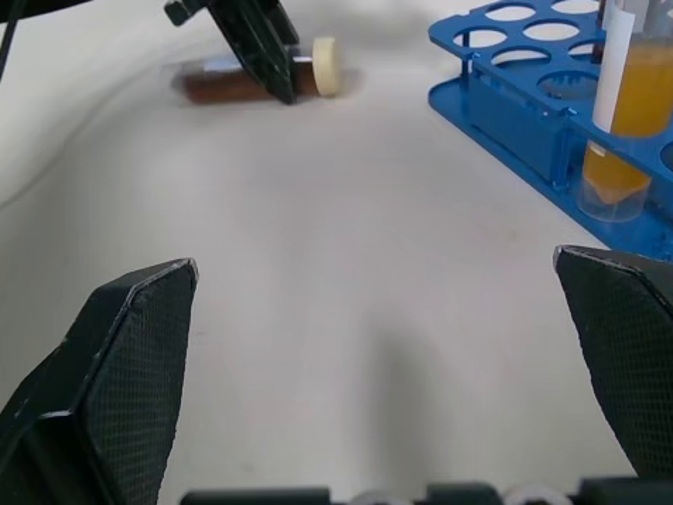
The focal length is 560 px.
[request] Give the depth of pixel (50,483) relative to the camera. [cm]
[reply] 5.9 cm
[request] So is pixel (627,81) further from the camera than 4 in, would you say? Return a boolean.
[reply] true
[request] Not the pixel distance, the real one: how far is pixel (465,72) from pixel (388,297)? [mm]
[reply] 158 mm
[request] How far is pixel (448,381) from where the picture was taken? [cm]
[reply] 18.8 cm
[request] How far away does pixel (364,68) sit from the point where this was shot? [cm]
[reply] 37.2 cm
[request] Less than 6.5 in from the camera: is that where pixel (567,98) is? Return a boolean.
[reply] false
